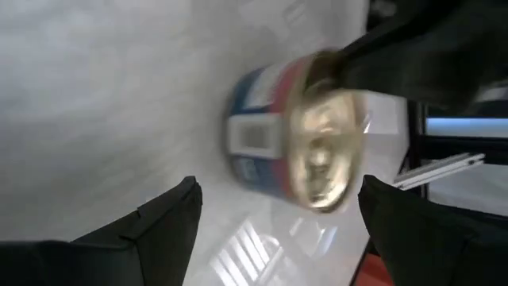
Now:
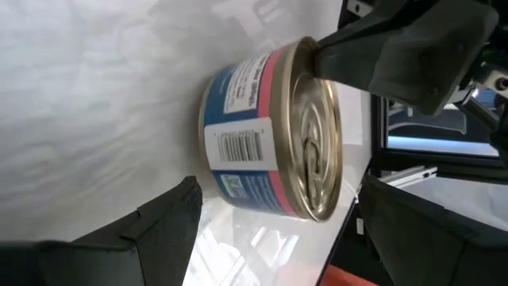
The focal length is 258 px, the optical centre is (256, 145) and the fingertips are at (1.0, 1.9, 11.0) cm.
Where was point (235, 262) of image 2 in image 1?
[275, 252]
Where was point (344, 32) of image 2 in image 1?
[368, 39]
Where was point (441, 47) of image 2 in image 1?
[470, 51]
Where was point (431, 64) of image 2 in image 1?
[464, 65]
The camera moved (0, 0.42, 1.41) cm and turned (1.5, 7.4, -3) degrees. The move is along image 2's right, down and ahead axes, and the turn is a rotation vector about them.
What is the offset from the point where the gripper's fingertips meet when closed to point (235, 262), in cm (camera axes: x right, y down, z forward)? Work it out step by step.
In image 1: (275, 252)
Lens distortion: small
Without the rotation = (275, 252) rotated by (-1.5, -7.4, 3) degrees = (236, 260)
Parallax in y = 260 - 262 = -2 px, too small to triangulate
Depth by eye: about 16.1 cm
Right of the camera = (x - centre x) * depth / focal length = (235 - 256) * 16.1 / 258 = -1.3 cm
Down from the camera = (y - centre y) * depth / focal length = (262 - 145) * 16.1 / 258 = 7.3 cm
From the fingertips = (right, down, depth) - fingertips = (-1.3, 7.3, 16.1) - (1.0, 1.9, 11.0) = (-2.3, 5.4, 5.1) cm
Between the fingers? no
